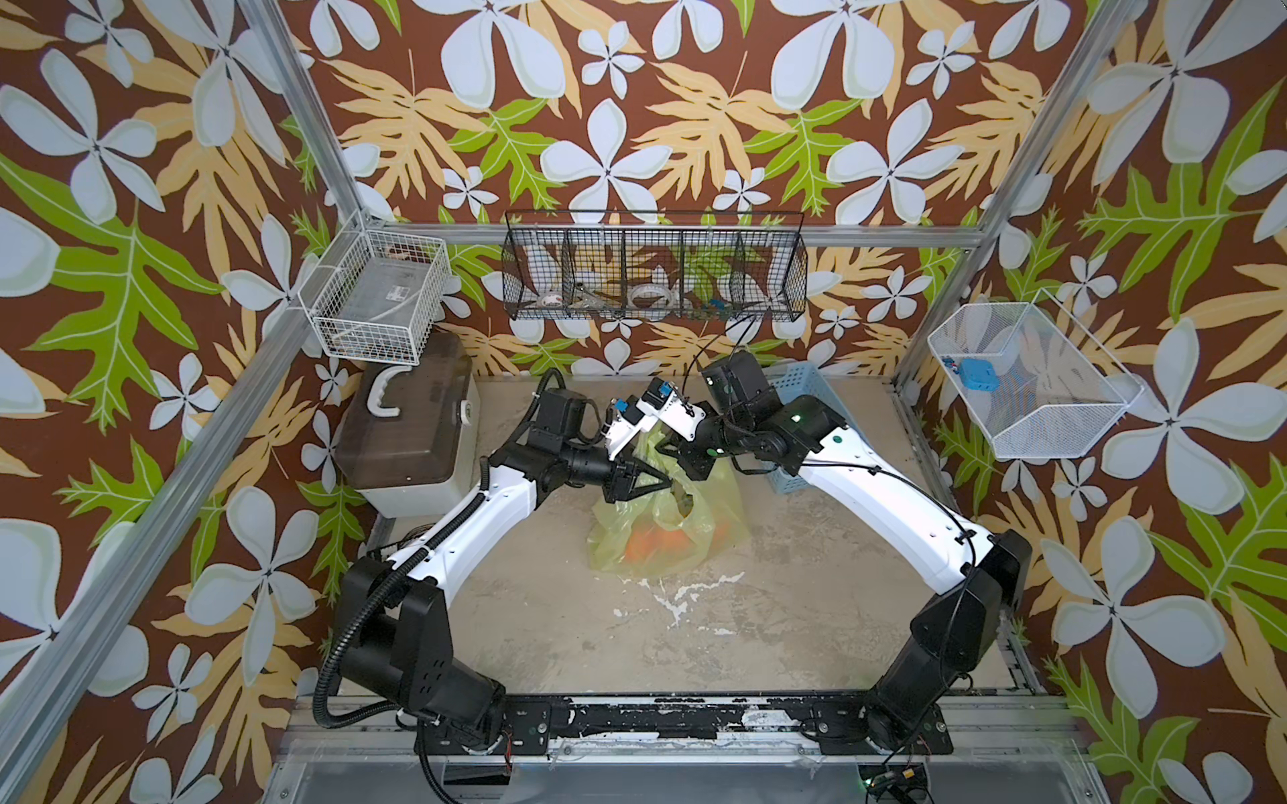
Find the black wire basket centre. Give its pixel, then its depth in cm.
(626, 266), 98.8 cm
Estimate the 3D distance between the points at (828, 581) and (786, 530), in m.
0.118
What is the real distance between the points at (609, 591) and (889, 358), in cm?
88.8
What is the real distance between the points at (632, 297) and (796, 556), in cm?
60.0
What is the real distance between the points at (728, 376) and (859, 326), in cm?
72.1
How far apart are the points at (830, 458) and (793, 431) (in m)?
0.047
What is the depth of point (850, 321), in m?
1.135
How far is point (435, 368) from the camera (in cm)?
96.1
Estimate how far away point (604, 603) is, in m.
0.882
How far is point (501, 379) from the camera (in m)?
1.278
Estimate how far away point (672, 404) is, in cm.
64.9
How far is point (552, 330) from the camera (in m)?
1.153
